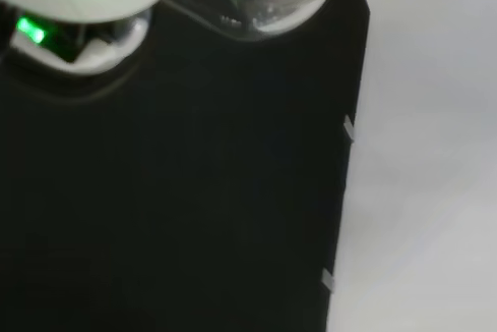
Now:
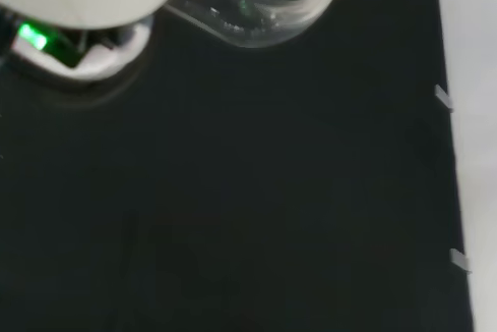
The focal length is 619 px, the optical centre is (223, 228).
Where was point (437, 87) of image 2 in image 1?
[346, 117]
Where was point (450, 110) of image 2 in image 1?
[352, 141]
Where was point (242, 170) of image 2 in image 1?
[167, 158]
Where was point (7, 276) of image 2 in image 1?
out of view
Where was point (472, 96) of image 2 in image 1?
[372, 134]
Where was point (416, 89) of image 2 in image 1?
[328, 114]
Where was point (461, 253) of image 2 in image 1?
[330, 274]
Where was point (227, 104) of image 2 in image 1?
[167, 90]
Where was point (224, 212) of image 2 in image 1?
[142, 196]
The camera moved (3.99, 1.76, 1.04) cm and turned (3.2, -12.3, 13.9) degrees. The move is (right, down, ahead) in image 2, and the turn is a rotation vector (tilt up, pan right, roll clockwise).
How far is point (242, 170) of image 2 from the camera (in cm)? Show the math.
Same point in image 1: (167, 158)
Lens distortion: small
With the camera's turn undone = (167, 158) rotated by (-3.2, 12.3, -13.9) degrees = (288, 192)
Disparity in x = 288 - 242 = 46 px
Pixels from centre = 288 - 223 = 65 px
Depth = (focal length × move right - pixels from centre × move ahead) / disparity = (619 × 3.99 - 65 × 1.04) / 46 = (2469.81 - 67.6) / 46 = 2402.21 / 46 = 52.2 cm
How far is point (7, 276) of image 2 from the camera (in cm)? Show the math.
Same point in image 1: out of view, so can't triangulate
Depth by eye ≈ 34.2 cm
